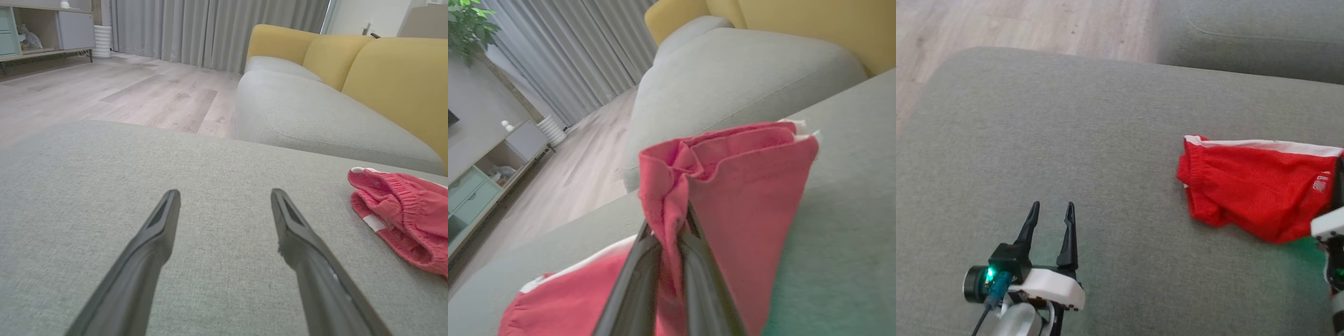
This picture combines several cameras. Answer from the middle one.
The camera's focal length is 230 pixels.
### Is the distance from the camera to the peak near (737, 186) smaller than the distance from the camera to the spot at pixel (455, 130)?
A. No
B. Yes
B.

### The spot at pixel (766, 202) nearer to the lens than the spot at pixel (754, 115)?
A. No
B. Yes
B.

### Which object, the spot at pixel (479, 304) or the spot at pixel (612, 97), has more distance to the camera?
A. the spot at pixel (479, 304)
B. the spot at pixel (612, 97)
B.

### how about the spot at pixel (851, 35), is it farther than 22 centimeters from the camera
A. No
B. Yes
B.

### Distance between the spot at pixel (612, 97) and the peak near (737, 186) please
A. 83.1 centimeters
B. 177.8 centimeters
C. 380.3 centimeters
C.

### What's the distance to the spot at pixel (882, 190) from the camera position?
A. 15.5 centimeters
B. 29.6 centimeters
A.

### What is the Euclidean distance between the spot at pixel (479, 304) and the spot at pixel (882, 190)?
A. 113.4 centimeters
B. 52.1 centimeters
B.

